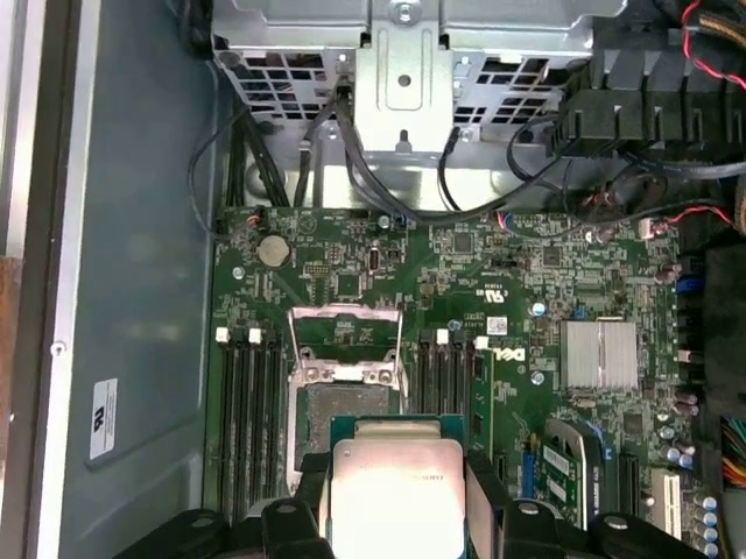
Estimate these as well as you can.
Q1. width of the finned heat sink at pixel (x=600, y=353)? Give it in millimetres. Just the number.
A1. 45

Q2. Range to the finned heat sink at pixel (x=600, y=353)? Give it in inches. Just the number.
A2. 11

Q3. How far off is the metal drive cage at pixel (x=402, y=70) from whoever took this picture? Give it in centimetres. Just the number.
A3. 23

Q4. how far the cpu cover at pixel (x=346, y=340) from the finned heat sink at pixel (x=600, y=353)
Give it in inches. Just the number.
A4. 6

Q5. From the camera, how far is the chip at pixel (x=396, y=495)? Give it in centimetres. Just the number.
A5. 15

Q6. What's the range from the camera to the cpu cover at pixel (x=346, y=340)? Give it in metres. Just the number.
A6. 0.30

